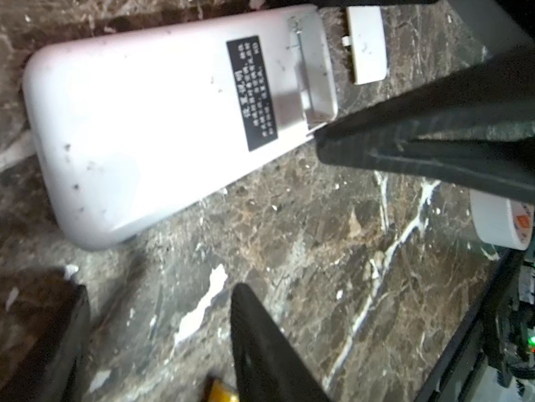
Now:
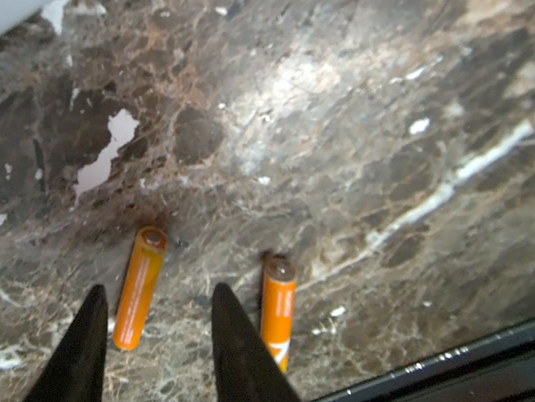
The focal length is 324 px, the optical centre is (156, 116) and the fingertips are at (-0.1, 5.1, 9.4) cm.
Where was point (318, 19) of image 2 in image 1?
[308, 222]
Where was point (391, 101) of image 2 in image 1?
[330, 276]
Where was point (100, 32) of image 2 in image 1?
[221, 205]
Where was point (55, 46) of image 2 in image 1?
[196, 209]
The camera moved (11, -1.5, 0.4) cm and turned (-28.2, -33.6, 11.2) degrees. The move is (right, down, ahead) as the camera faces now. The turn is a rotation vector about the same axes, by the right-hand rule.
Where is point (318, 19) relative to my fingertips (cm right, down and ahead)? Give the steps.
Match in image 1: (308, 222)
Lens distortion: small
With the camera's turn undone = (308, 222) rotated by (28.2, 33.6, -11.2) degrees = (697, -13)
Parallax in x = 697 - 318 = 379 px
Pixels from centre = 697 - 156 = 541 px
Depth = (focal length · move right - pixels from centre · move ahead) / parallax = (324 · 11 - 541 · 0.4) / 379 = (3564 - 216.4) / 379 = 3347.6 / 379 = 8.8 cm
Right of the camera = (x - centre x) · depth / focal length = (318 - 156) · 8.8 / 324 = 4.4 cm
Down from the camera = (y - centre y) · depth / focal length = (19 - 116) · 8.8 / 324 = -2.6 cm
From the fingertips = (right, down, depth) - fingertips = (4.4, -2.6, 8.8) - (-0.1, 5.1, 9.4) = (4.5, -7.7, -0.6) cm
Would the fingertips close on that exact spot? no
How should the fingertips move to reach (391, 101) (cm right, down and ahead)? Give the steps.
Match in image 1: (330, 276)
Lens distortion: small
With the camera's turn undone = (330, 276) rotated by (28.2, 33.6, -11.2) degrees = (731, 68)
Parallax in x = 731 - 391 = 340 px
Pixels from centre = 731 - 156 = 575 px
Depth = (focal length · move right - pixels from centre · move ahead) / parallax = (324 · 11 - 575 · 0.4) / 340 = (3564 - 230) / 340 = 3334 / 340 = 9.8 cm
Right of the camera = (x - centre x) · depth / focal length = (391 - 156) · 9.8 / 324 = 7.1 cm
Down from the camera = (y - centre y) · depth / focal length = (101 - 116) · 9.8 / 324 = -0.5 cm
From the fingertips = (right, down, depth) - fingertips = (7.1, -0.5, 9.8) - (-0.1, 5.1, 9.4) = (7.2, -5.6, 0.4) cm
Would the fingertips close on that exact spot? no
